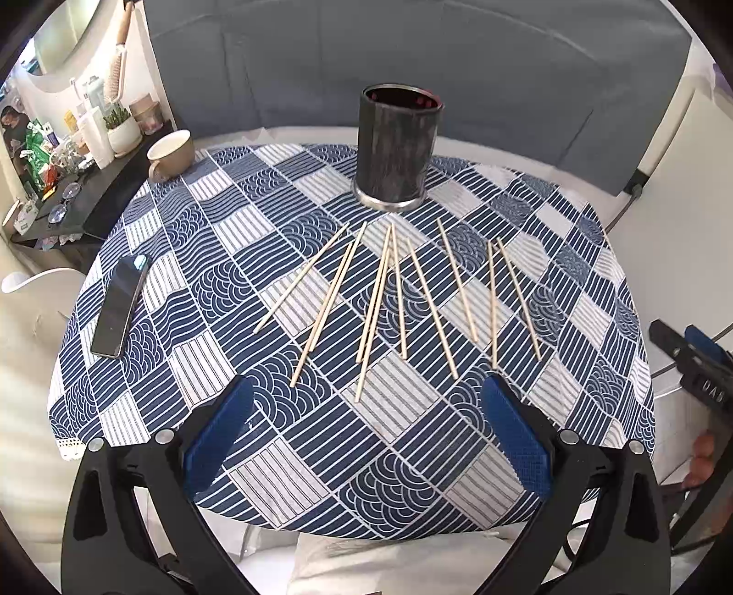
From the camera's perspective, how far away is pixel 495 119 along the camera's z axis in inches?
17.72

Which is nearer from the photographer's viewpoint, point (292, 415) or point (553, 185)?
point (292, 415)

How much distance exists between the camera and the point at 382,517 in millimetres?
206

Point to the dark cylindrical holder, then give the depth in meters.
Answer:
[397, 148], 0.314 meters

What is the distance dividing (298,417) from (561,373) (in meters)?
0.32

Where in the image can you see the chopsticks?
(376, 304)

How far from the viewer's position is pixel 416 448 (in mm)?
246

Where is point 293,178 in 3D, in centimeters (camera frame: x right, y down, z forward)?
(-12.2, -20.0, 43.2)

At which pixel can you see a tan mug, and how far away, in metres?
[170,153], 0.376 metres

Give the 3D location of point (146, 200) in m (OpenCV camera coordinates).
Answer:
(-0.428, -0.189, 0.402)

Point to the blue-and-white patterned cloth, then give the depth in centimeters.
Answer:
[220, 256], 34.3 centimeters

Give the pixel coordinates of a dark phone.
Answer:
(119, 305)

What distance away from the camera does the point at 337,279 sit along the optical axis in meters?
0.33

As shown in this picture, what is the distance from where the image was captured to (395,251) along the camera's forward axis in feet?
1.18

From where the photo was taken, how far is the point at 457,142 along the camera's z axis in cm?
51.7

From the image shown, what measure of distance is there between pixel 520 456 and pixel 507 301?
300 millimetres

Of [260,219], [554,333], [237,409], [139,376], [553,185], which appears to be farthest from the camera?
[553,185]

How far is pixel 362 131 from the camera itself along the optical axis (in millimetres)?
317

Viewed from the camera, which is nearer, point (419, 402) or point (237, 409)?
point (237, 409)

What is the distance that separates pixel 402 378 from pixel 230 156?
1.684 feet

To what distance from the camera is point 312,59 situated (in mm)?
376

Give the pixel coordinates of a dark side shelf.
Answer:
[77,201]

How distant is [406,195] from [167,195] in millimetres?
428
